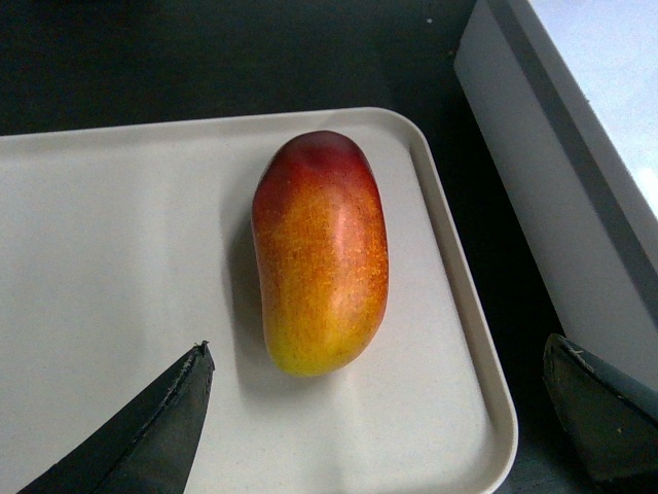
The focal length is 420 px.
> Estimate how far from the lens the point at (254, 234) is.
about 6.9 inches
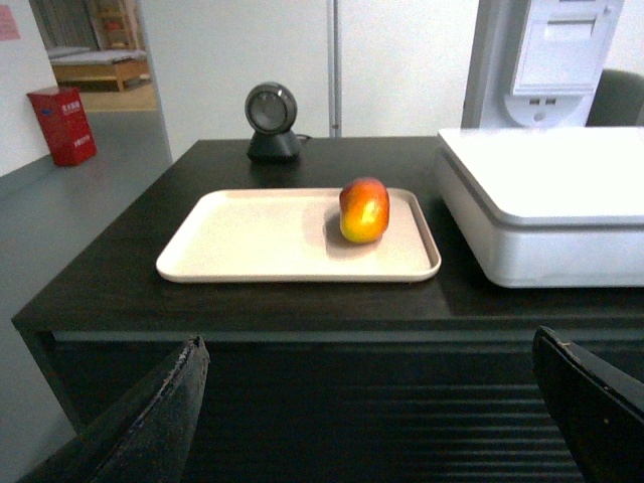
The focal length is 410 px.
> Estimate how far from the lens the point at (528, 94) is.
about 23.2 inches
